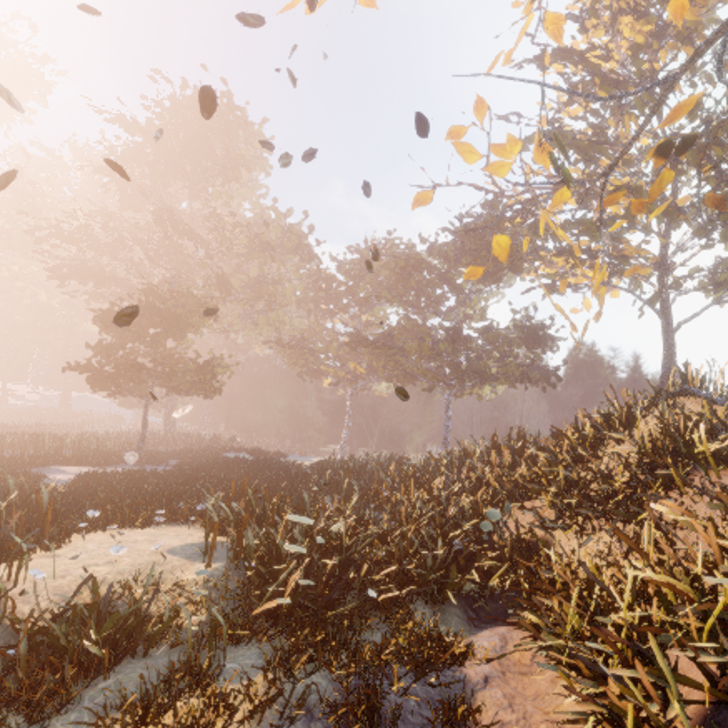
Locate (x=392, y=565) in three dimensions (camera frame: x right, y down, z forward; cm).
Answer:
(62, 394, 1034)

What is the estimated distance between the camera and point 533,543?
437 inches

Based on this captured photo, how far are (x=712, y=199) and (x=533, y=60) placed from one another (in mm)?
22826

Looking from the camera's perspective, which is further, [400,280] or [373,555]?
[400,280]

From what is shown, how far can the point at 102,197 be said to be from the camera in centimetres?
6395

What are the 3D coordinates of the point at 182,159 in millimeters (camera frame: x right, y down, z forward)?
(-13899, -16108, 44628)

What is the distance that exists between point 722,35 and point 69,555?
1575 centimetres

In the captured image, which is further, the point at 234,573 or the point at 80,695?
the point at 234,573

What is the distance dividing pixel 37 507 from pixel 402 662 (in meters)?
9.76

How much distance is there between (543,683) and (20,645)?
23.5 ft

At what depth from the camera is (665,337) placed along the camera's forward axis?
3068cm

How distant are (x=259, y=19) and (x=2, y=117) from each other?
6119 cm

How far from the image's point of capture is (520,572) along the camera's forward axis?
10.4 m

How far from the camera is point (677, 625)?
17.8 ft

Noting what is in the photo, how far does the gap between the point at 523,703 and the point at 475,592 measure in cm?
423

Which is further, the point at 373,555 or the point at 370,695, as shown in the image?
the point at 373,555

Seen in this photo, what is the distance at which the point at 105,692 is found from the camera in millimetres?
7066

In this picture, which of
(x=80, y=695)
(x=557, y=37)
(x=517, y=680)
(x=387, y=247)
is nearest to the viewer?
(x=80, y=695)

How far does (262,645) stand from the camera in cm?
835

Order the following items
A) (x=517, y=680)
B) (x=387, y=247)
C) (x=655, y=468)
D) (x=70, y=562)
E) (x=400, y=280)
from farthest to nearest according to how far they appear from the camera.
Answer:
(x=387, y=247) → (x=400, y=280) → (x=70, y=562) → (x=655, y=468) → (x=517, y=680)

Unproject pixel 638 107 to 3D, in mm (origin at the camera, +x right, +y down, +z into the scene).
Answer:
(13266, -12292, 24264)

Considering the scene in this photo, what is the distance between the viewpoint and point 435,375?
117ft

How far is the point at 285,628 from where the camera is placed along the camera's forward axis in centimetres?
905
